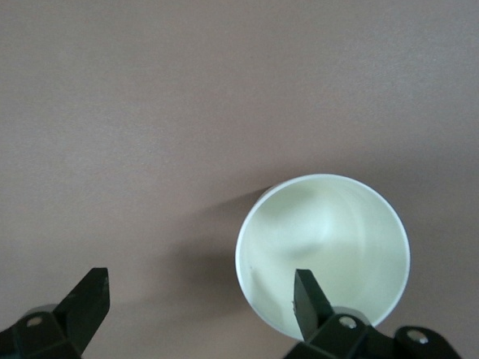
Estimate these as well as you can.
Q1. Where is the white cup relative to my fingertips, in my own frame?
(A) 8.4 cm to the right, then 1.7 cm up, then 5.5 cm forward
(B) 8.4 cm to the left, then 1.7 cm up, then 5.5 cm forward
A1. (A)

